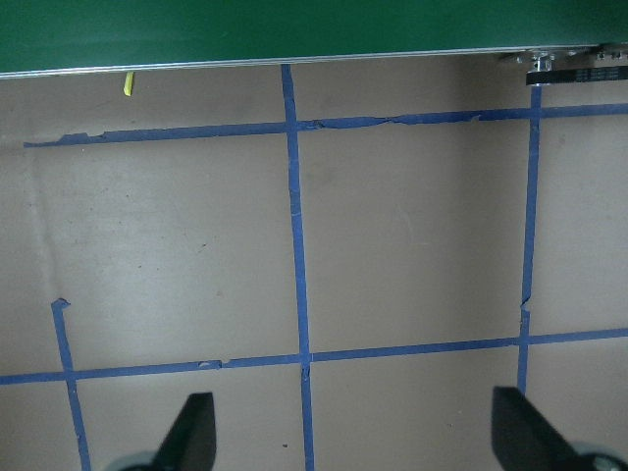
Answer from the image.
Q: Quick one: depth of the surface at 513,47? (Unit: m)
A: 0.360
Q: Can you tell how far the surface at 414,360 is from the camera? (Unit: m)
A: 0.498
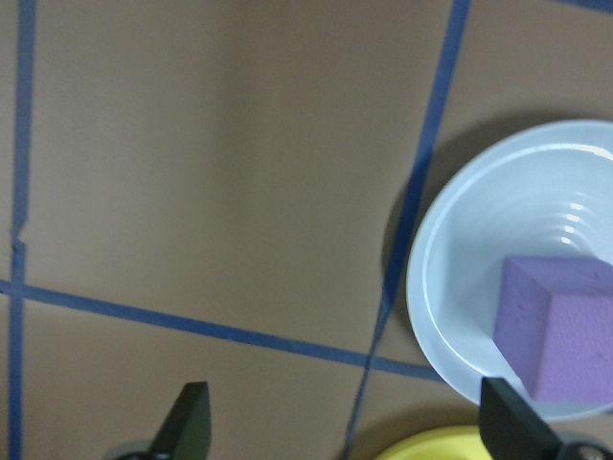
Q: Quick one: depth of the surface at 264,406? (Unit: m)
A: 0.314
Q: Can you tell how far the surface at 499,334 is from the camera? (Unit: m)
A: 0.280
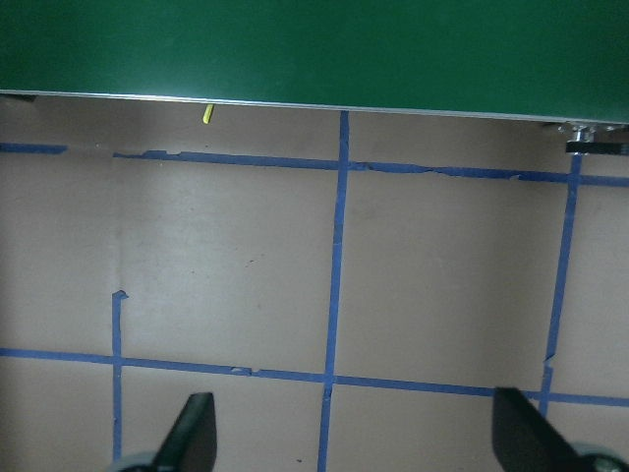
Q: Quick one: depth of the surface at 461,121? (Unit: m)
A: 0.470
Q: Can you tell how far the surface at 3,205 is from the camera? (Unit: m)
A: 0.514
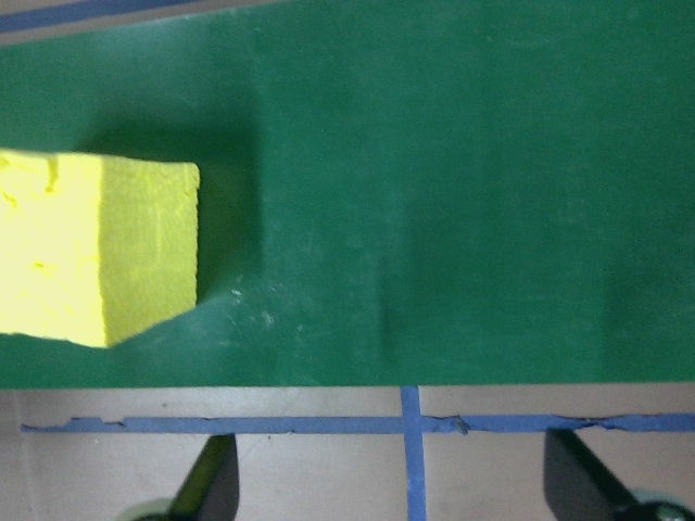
Q: Quick one: depth of the surface at 449,458? (Unit: m)
A: 0.280
Q: Can you tell how far the surface at 310,139 is from the camera? (Unit: m)
A: 0.196
